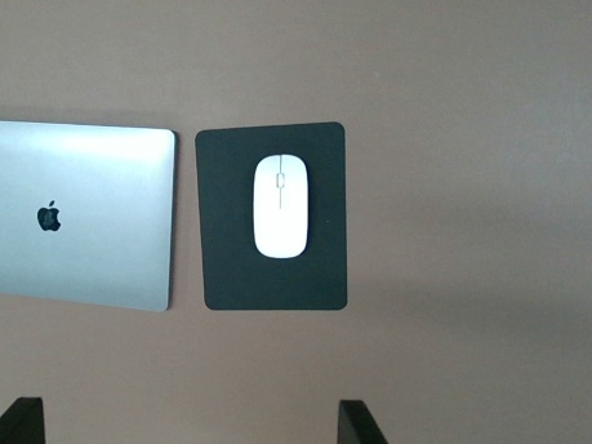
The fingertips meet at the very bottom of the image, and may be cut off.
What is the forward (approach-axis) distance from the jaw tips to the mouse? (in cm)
About 38.5 cm.
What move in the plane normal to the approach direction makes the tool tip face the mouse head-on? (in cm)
7.1 cm right, 8.3 cm up.
